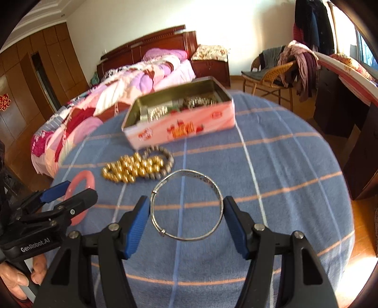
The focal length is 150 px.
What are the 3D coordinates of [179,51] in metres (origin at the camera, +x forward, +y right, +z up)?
(1.569, -0.073, 1.516)

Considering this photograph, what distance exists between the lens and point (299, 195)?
0.128 m

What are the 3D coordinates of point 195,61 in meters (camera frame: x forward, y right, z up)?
(1.678, 0.157, 1.400)

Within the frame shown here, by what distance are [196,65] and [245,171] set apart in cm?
206.9

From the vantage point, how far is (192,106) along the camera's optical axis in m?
0.270

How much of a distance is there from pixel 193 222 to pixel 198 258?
4.2 centimetres

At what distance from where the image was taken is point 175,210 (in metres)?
0.163

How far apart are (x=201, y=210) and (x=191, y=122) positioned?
13.9 cm

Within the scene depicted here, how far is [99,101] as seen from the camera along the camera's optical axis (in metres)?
0.750

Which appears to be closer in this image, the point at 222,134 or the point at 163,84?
the point at 222,134

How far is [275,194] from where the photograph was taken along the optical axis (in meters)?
0.142

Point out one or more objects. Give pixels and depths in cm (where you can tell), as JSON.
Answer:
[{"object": "thin silver bangle", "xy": [201, 238]}, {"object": "pink bangle", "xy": [78, 177]}, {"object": "wicker chair", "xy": [272, 73], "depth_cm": 72.2}, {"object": "dark desk", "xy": [342, 94]}]

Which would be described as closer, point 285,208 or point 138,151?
point 285,208

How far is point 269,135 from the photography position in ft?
0.670

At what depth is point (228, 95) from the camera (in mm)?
224

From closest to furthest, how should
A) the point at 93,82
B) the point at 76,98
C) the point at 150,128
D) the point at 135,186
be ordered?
1. the point at 135,186
2. the point at 150,128
3. the point at 76,98
4. the point at 93,82

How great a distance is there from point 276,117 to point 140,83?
0.867 meters

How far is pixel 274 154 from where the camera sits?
180 millimetres
